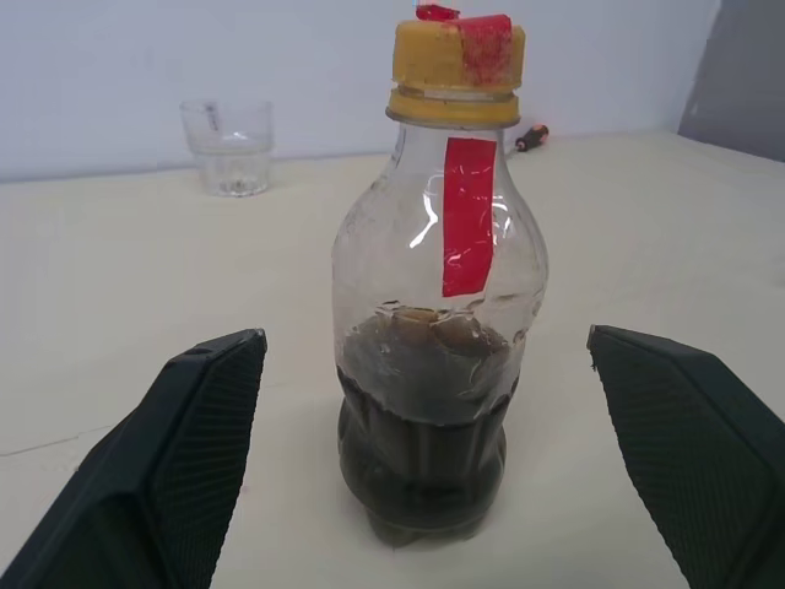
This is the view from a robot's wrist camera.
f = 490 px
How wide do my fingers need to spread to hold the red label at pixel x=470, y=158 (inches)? I'd put it at 0.5 inches.
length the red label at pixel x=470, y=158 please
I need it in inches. Roughly 1.5 inches.
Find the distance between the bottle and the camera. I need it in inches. I'd say 4.7 inches.
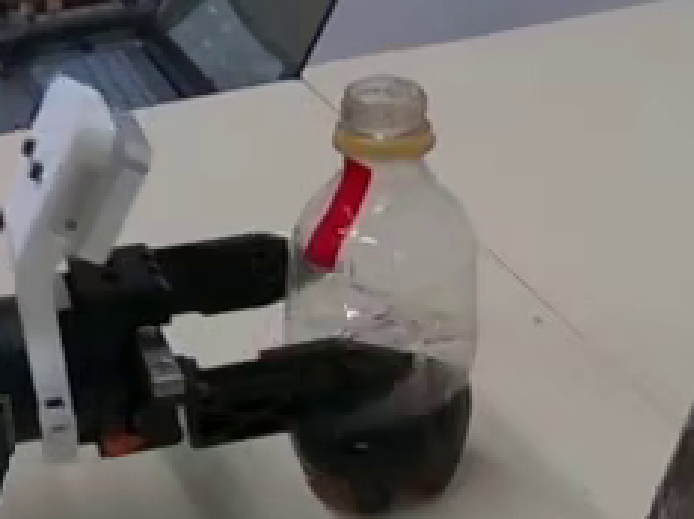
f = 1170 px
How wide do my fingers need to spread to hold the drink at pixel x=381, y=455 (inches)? I'd put it at 2.5 inches.
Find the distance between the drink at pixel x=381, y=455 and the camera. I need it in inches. I'd say 16.2 inches.
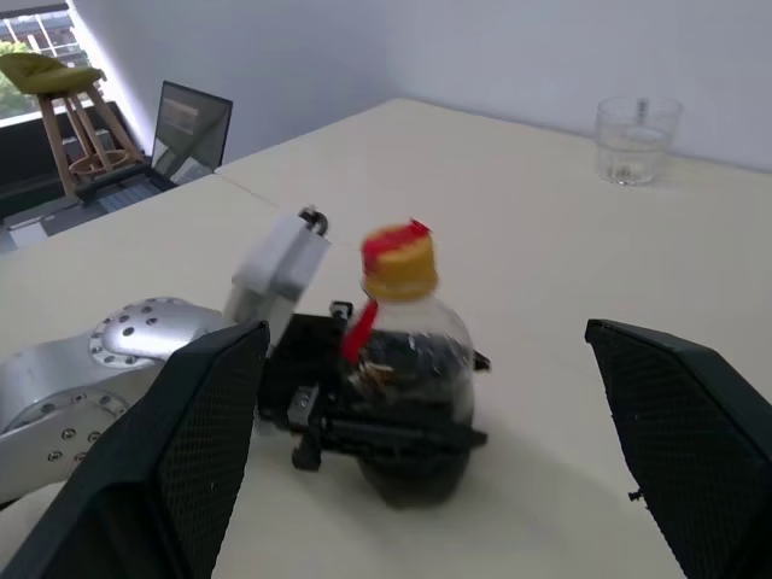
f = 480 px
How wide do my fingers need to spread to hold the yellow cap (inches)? I'd put it at 1.1 inches.
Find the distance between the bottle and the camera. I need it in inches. I'd say 8.3 inches.
